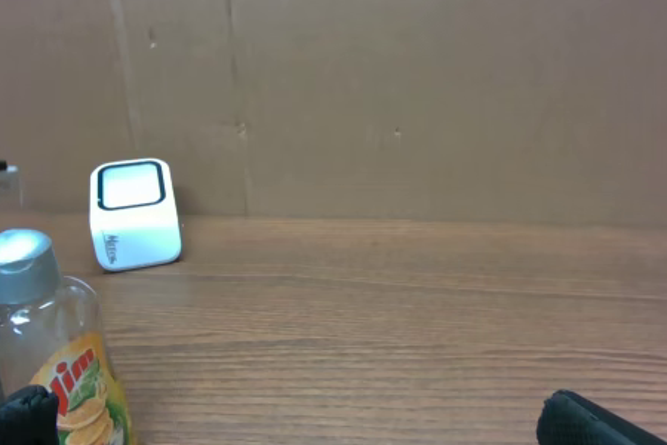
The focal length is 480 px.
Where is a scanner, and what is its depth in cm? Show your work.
Position in the image: (134, 215)
Edge pixels: (90, 220), (175, 207)
Size in the image = sqrt((175 - 90)^2 + (220 - 207)^2) = 86 px
Physical size ≈ 8.8 cm
Depth = focal length * physical size / size in the image = 480 * 8.8 / 86 = 49.1 cm
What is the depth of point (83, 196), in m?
0.681
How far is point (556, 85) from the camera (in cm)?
53.6
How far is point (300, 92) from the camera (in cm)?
57.8
